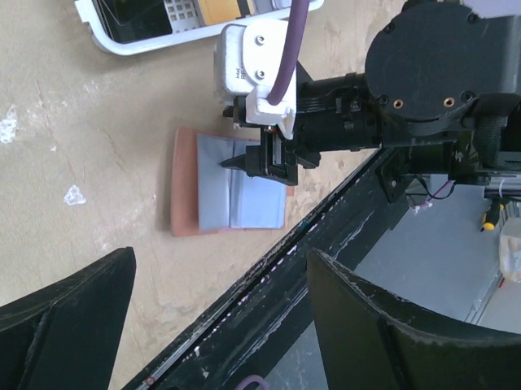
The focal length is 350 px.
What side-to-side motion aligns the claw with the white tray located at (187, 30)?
Approximately 1.4 in to the left.

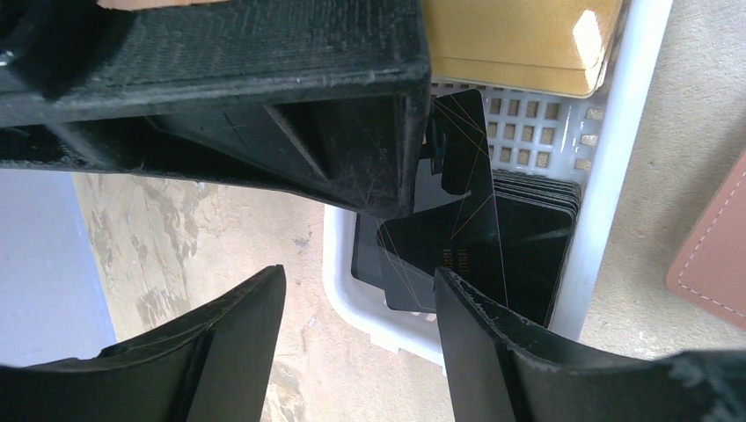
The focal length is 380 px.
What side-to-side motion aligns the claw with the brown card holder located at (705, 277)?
Approximately 4.0 in to the right.

